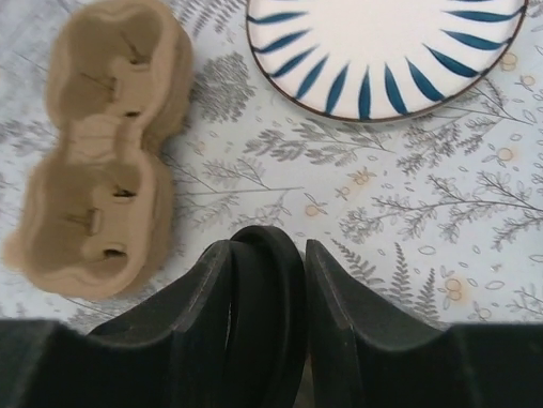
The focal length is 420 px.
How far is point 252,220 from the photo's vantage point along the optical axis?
31.8 centimetres

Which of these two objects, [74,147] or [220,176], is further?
[220,176]

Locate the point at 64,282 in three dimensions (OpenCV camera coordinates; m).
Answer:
(-0.136, 0.051, 0.275)

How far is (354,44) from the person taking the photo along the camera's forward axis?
31.6 centimetres

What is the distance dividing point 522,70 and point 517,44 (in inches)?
0.79

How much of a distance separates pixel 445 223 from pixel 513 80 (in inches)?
4.36

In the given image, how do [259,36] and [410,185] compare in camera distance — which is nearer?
[410,185]

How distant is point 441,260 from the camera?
276 millimetres

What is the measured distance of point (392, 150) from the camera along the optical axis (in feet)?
0.983

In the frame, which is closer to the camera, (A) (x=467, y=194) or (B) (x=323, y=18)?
(A) (x=467, y=194)

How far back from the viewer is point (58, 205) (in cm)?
30.5

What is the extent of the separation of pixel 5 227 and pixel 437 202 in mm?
372

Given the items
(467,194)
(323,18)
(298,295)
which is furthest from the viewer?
(323,18)

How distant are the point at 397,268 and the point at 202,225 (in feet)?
0.487

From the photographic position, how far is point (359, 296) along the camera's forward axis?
0.311 feet

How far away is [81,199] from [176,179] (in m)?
0.074

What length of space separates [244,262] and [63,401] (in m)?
0.116

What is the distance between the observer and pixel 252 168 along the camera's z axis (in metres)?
0.327

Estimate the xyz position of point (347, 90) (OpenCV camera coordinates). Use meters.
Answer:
(0.057, -0.084, 0.309)

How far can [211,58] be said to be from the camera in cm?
35.9

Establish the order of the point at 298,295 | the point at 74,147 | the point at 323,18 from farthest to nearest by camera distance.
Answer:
the point at 323,18 > the point at 74,147 > the point at 298,295

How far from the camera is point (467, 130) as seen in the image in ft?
0.945

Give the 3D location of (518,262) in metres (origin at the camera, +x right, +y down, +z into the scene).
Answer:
(0.156, 0.037, 0.263)
